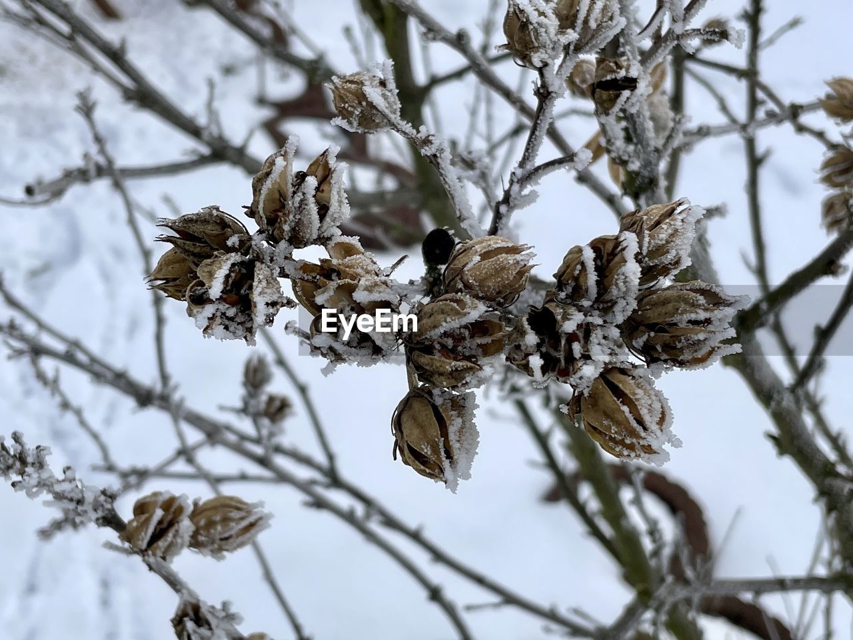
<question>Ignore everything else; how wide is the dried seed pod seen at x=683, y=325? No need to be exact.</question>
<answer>16 mm.</answer>
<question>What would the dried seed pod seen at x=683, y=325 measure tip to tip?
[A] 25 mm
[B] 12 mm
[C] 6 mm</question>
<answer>A</answer>
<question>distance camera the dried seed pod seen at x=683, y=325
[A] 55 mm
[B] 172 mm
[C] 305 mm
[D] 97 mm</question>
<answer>B</answer>
